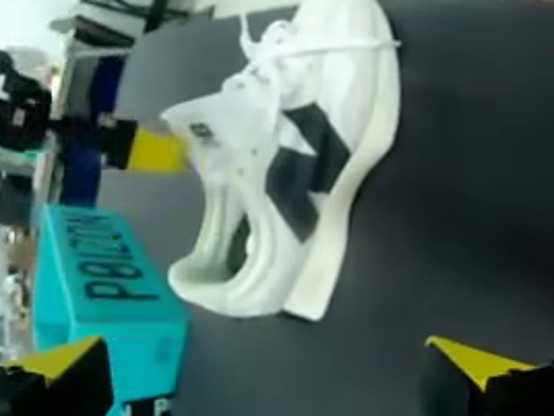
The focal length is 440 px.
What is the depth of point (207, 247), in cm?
35.5
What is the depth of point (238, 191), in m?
0.304
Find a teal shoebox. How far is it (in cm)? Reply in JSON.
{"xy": [98, 284], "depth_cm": 55.2}
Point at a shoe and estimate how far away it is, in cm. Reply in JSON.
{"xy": [296, 129], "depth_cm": 31.6}
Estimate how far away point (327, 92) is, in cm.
31.4
